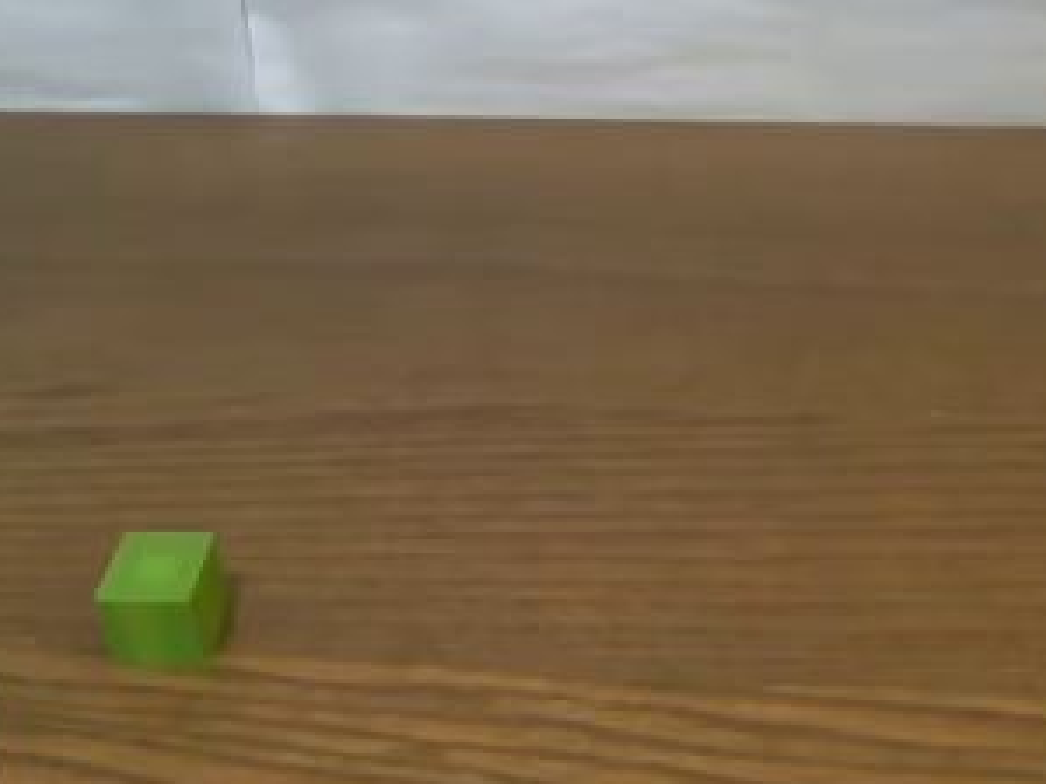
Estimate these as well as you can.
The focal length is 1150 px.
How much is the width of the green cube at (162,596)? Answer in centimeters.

I'd say 3.4 cm.

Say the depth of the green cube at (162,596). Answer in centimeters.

Somewhere near 30.6 cm.

